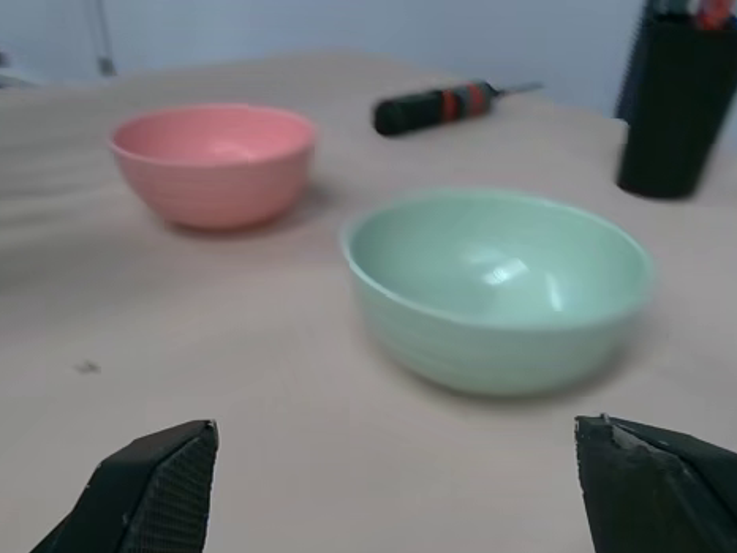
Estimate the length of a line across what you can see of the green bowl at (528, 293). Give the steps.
Physical size ~ 11.6 cm
Opposite edges: (356, 293), (650, 293)
Size in the image = 650 - 356 = 294 px
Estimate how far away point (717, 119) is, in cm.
42.6
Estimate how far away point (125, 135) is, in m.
0.390
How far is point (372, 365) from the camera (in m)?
0.295
